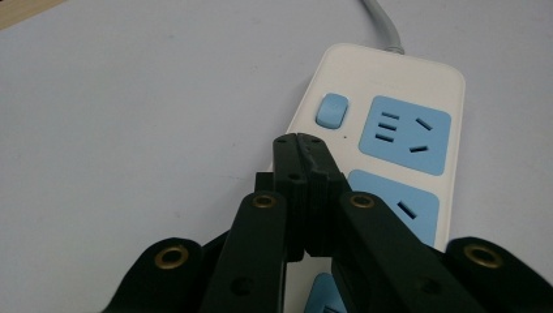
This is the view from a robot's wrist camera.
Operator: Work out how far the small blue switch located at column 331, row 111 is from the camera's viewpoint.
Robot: The estimated depth of the small blue switch located at column 331, row 111 from the camera is 12.9 centimetres.
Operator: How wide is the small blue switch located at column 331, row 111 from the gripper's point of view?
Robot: Measured across, the small blue switch located at column 331, row 111 comes to 1.1 centimetres.
